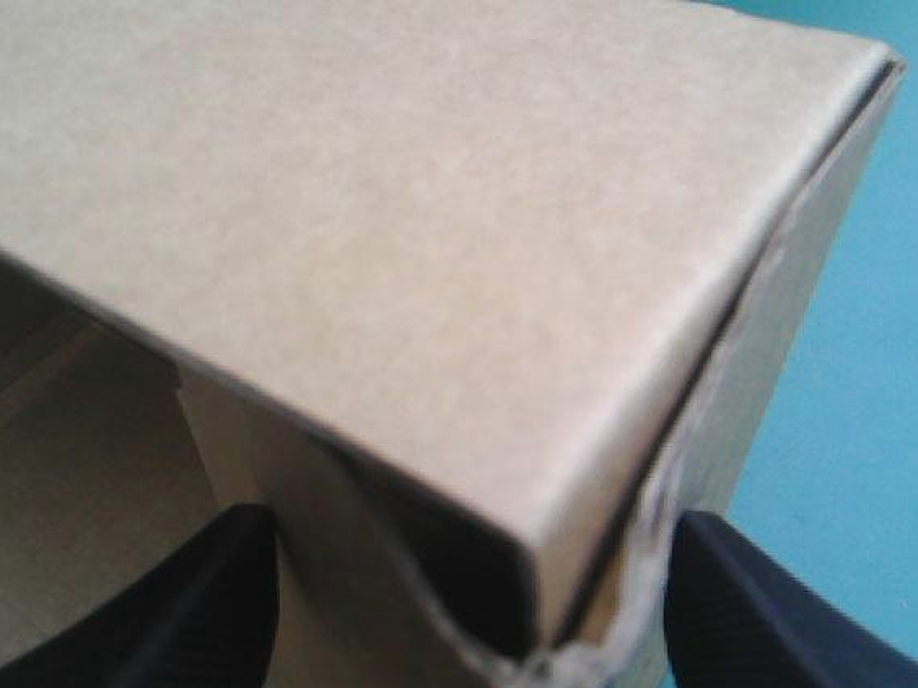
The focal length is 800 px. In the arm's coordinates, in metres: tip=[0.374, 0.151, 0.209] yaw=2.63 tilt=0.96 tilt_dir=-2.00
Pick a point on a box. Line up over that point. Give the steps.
Box: pixel (463, 269)
Going straight down, the gripper lands at: (472, 563)
Error right in the picture ≈ 0.004 m
Error up in the picture ≈ 0.017 m
Picture right, in the arm's axes = (cos(yaw), sin(yaw)) = (cos(2.63), sin(2.63)) = (-0.872, 0.490)
Picture up, in the arm's axes = (-sin(yaw), cos(yaw)) = (-0.490, -0.872)
Move = error right * picture right + error up * picture up = 0.004 * (-0.872, 0.490) + 0.017 * (-0.490, -0.872) = (-0.012, -0.013) m
Goal = tip + move = (0.374, 0.151) + (-0.012, -0.013) = (0.362, 0.138) m
Length of the move = sqrt((-0.012)^2 + (-0.013)^2) = 0.018 m
Lined up before the move (within 0.02 m)? 0.018 < 0.02, so yes
